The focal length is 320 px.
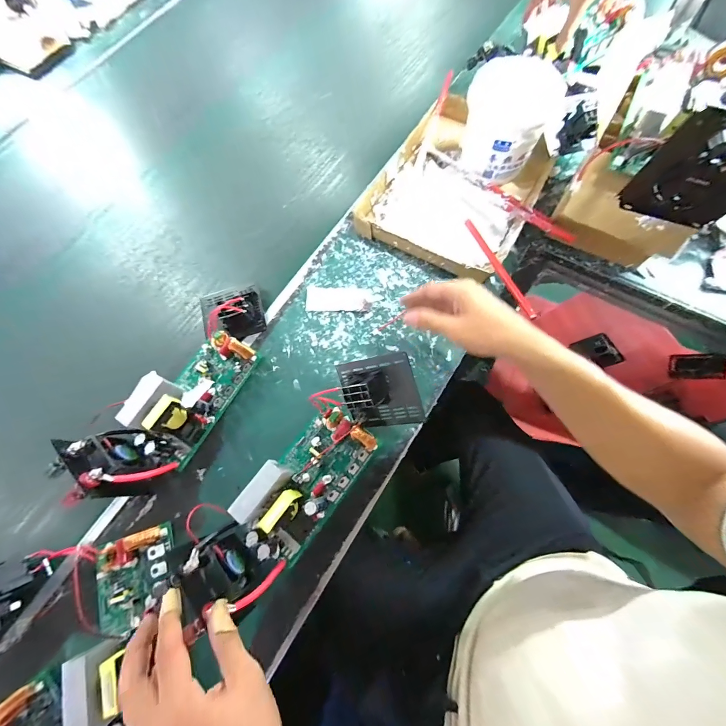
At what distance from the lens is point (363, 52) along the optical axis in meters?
1.059

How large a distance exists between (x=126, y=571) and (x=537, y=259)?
2.394ft

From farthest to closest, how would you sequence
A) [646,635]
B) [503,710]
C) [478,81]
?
[478,81] → [503,710] → [646,635]

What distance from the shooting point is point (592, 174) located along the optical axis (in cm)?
38.0

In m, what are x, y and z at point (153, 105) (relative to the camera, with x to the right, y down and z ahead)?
(-0.743, -0.916, 1.141)

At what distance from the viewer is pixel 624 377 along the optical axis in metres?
0.900

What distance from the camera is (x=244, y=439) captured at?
43.6cm

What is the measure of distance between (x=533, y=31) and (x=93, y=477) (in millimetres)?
941

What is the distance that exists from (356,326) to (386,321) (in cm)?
4.5

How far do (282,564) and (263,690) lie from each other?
5.16 inches

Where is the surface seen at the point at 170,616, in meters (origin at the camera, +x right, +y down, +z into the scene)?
(-0.154, 0.202, 0.257)

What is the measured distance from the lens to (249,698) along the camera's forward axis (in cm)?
24.5

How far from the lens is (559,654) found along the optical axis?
0.279 metres

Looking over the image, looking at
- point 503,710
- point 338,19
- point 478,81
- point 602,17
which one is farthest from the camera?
point 338,19

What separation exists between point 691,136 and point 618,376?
2.659ft

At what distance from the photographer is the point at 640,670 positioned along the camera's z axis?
22.7 cm

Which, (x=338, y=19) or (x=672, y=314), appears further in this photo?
(x=338, y=19)

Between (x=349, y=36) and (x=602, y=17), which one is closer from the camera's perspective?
(x=602, y=17)

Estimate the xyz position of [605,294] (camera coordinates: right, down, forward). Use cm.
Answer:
(38.0, -10.7, 50.3)

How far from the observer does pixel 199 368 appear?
0.461 metres

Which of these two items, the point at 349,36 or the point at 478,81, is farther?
the point at 349,36

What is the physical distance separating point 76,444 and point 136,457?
0.064 meters

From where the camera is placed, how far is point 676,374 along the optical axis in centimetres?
79.9
